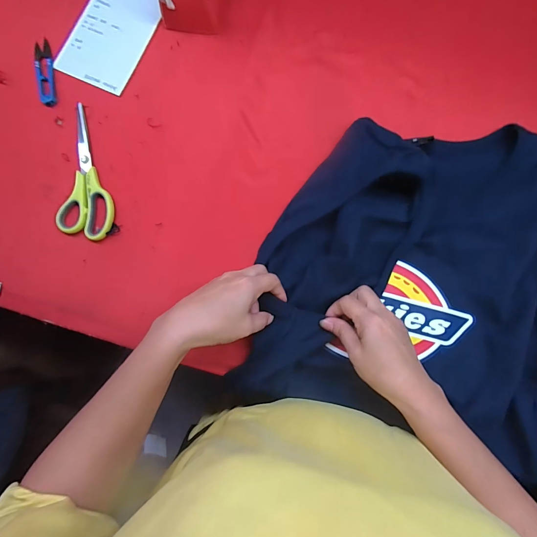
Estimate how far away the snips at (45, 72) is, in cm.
45.0
